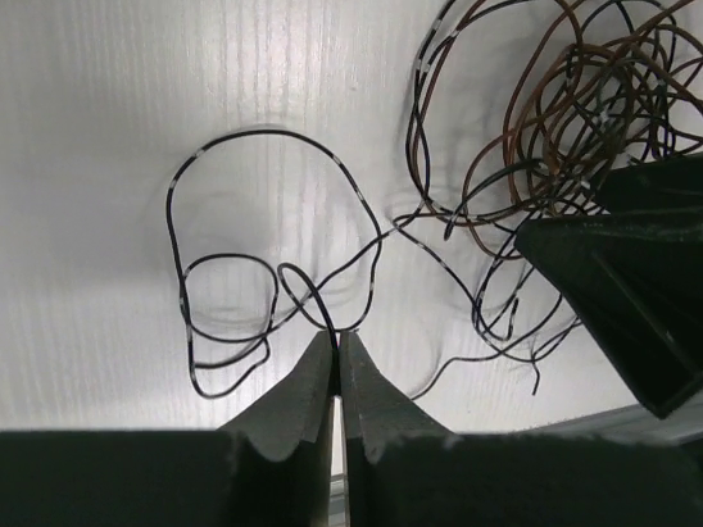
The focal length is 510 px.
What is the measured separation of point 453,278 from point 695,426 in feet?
0.798

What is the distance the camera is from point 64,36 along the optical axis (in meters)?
0.136

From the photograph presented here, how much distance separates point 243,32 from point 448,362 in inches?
6.26

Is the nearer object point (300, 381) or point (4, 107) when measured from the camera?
point (300, 381)

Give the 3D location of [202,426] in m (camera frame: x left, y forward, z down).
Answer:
(0.062, 0.200, 0.067)

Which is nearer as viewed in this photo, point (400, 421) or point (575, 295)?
point (400, 421)

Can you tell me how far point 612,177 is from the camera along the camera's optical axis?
21.0 cm

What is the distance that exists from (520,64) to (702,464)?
1.083ft

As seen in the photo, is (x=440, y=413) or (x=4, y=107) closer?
(x=4, y=107)

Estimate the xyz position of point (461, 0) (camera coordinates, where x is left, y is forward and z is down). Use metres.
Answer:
(-0.035, 0.170, -0.086)

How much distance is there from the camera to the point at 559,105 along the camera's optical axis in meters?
0.195

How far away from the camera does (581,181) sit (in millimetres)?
210

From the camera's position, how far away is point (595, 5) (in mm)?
186

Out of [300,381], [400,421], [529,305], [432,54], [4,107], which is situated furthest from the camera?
[529,305]

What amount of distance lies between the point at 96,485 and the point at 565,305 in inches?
9.59

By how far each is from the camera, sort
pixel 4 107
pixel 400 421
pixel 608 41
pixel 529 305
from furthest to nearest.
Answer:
pixel 529 305 → pixel 608 41 → pixel 4 107 → pixel 400 421

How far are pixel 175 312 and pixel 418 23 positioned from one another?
0.128m

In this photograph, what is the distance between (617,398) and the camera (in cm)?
29.2

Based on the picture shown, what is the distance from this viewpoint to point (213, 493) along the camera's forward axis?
1.20 inches

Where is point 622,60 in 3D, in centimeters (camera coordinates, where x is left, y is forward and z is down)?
(-10.0, 19.3, -7.5)

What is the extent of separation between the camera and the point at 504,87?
0.187 meters

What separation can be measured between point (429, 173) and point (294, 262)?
0.060m

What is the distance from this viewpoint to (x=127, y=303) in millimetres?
170
